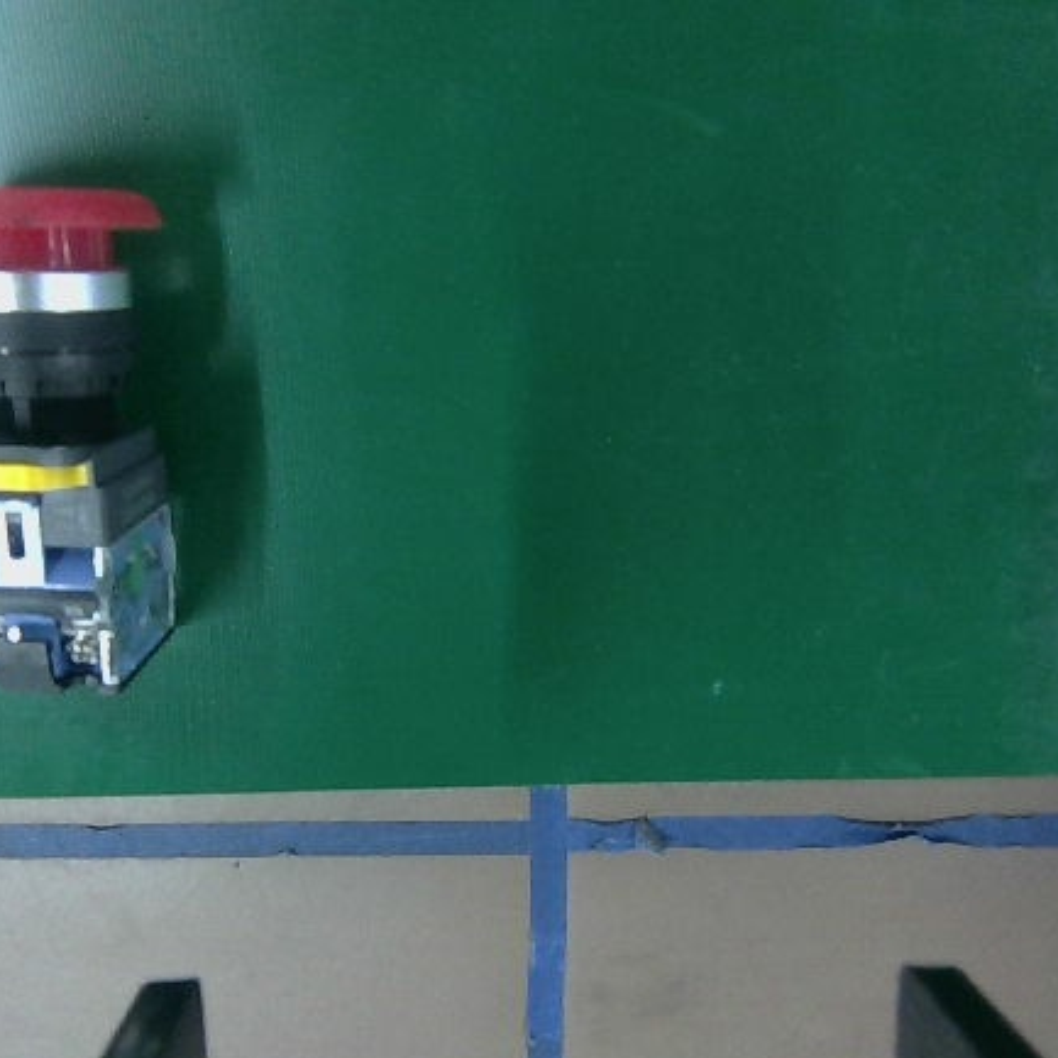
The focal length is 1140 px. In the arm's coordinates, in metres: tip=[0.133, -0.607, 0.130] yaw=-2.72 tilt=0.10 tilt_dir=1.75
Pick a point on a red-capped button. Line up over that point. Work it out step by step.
Red-capped button: at (23, 230)
Where the gripper would land: (528, 821)
Gap right in the picture: about -0.075 m
Gap up in the picture: about 0.108 m
Picture right, in the arm's axes = (cos(yaw), sin(yaw)) = (cos(-2.72), sin(-2.72)) = (-0.912, -0.409)
Picture up, in the arm's axes = (-sin(yaw), cos(yaw)) = (0.409, -0.912)
Move = gap right * picture right + gap up * picture up = -0.075 * (-0.912, -0.409) + 0.108 * (0.409, -0.912) = (0.113, -0.068) m
Goal = tip + move = (0.133, -0.607) + (0.113, -0.068) = (0.246, -0.675) m
Distance to move = sqrt(0.113^2 + (-0.068)^2) = 0.132 m
Lined up already (within 0.02 m)? 0.132 >= 0.02, so no
